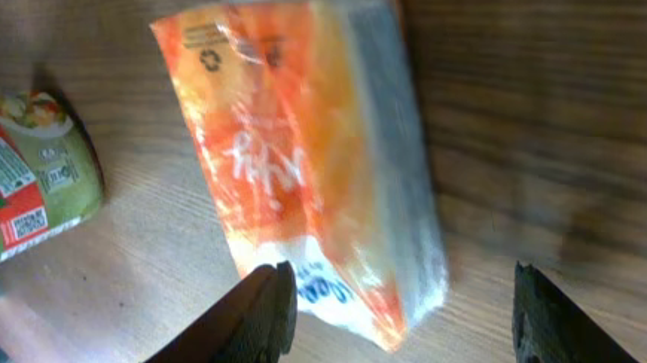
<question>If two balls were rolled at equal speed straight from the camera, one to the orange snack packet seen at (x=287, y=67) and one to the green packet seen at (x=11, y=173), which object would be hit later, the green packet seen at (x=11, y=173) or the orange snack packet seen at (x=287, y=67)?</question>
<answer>the green packet</answer>
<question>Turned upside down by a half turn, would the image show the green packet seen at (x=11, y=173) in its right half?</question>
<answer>yes</answer>
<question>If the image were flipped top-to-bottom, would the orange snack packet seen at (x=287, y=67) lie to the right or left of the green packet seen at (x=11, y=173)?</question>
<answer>right</answer>
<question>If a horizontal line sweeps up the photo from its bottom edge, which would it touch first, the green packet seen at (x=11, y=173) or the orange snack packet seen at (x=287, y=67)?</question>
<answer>the green packet</answer>
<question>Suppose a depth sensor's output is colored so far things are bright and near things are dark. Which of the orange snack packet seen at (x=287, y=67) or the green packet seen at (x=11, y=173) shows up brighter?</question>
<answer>the green packet</answer>
